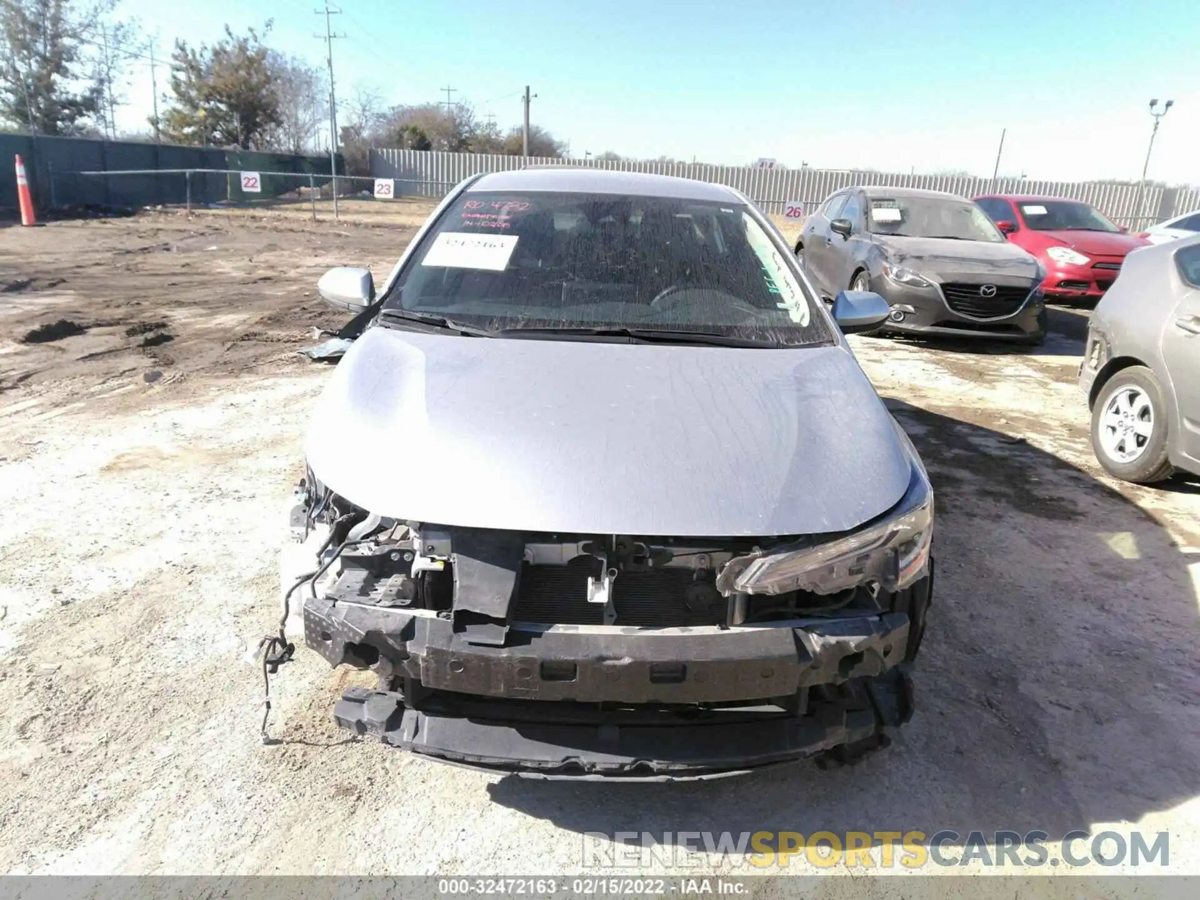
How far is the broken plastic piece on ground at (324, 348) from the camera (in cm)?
362.9
